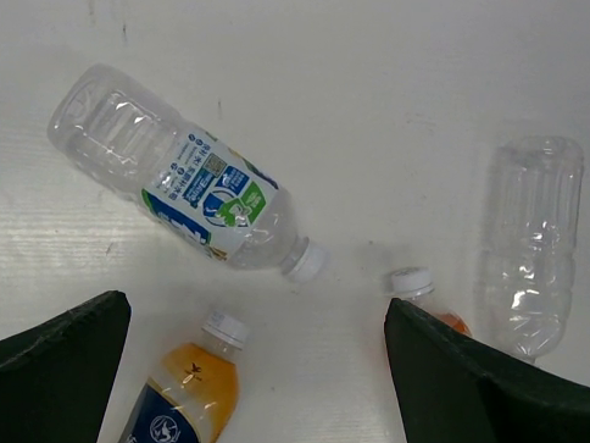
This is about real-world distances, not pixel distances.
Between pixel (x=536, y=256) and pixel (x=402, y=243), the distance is 13.8 cm.
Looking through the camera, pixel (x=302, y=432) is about 37.0 cm away.
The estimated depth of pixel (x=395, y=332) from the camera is 14.0 cm.
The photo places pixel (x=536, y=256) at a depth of 44.5 cm.
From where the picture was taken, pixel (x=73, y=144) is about 28.5 cm away.
